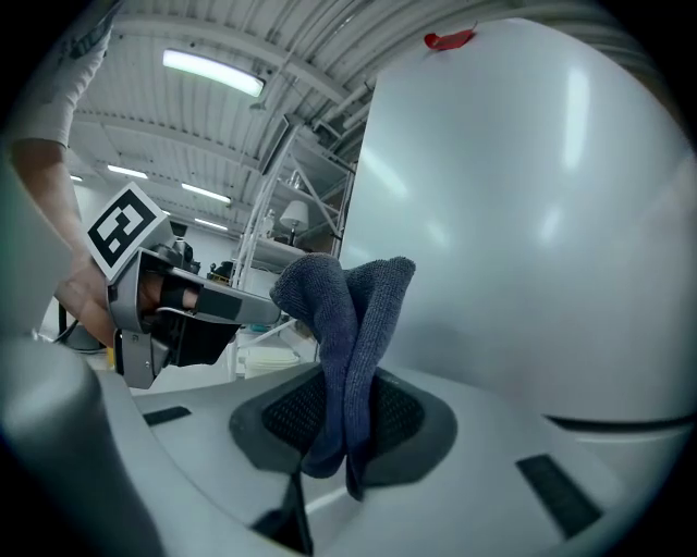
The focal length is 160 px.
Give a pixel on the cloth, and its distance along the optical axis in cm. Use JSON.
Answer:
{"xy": [342, 326], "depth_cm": 8.5}

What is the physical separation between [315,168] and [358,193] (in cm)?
139.2

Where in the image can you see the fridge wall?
(523, 218)

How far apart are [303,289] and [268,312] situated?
8.2 cm

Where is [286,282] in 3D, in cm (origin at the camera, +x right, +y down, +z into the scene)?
(-3.6, 0.0, 9.6)

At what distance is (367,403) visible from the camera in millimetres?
76

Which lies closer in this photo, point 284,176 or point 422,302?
point 422,302

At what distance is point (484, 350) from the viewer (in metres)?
0.090

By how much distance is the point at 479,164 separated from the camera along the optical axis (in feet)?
0.371

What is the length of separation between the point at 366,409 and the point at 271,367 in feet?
2.527

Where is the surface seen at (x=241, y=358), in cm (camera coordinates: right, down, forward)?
(-50.8, 36.7, 67.1)

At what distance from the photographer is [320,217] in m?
1.369

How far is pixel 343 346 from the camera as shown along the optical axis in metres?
0.082

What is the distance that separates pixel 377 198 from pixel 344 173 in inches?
55.10

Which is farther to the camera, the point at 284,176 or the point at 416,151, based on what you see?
the point at 284,176

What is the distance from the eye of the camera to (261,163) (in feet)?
6.911

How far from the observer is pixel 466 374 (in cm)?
9.3

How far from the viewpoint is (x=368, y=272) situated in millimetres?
98
